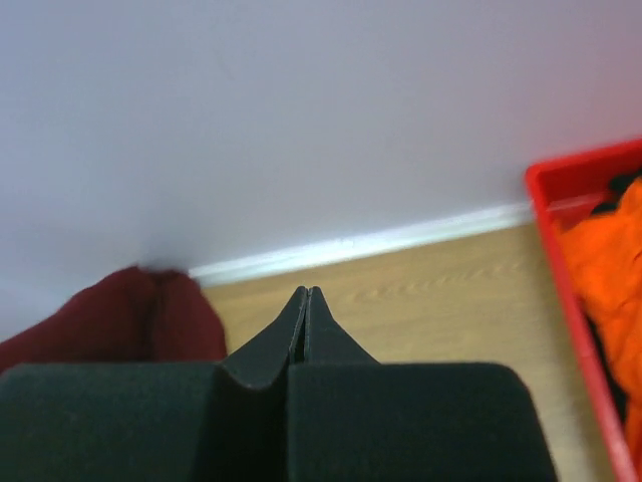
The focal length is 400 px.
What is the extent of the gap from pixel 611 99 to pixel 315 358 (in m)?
0.43

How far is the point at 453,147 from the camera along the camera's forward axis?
42.3cm

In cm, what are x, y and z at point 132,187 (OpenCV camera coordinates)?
(-24.0, -7.0, 49.3)

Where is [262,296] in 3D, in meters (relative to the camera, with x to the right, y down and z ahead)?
(-0.097, 0.084, 0.620)

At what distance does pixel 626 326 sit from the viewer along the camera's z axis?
36.0cm

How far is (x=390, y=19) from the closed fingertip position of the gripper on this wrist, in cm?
25.4

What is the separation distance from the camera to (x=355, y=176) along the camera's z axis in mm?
467

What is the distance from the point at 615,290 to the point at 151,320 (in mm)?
606

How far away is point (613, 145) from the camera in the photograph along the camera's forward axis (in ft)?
1.36

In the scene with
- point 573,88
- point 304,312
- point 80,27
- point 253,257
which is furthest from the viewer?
point 253,257

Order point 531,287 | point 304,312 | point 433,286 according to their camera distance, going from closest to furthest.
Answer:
point 304,312
point 531,287
point 433,286

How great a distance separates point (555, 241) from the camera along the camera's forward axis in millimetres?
398

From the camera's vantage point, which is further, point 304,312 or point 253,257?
point 253,257

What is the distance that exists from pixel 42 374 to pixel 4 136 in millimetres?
512

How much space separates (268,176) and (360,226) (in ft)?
0.53

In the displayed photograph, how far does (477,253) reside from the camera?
50.6cm

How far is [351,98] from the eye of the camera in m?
0.37

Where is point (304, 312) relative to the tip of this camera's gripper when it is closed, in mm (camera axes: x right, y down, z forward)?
(0, 1, -35)

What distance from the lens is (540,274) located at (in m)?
0.46

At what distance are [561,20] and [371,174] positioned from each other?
22.7cm

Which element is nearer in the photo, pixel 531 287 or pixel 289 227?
pixel 531 287

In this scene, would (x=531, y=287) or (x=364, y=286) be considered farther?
(x=364, y=286)

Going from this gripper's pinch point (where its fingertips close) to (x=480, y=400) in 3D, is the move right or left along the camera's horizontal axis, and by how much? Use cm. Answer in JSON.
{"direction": "right", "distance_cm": 1.9}

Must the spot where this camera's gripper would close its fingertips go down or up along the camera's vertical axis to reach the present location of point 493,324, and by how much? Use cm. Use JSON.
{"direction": "down", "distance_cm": 7.6}

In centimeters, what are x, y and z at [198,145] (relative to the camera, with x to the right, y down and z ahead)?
(-13.7, -10.6, 42.6)

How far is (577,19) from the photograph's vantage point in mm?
301

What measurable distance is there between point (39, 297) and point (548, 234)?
905 millimetres
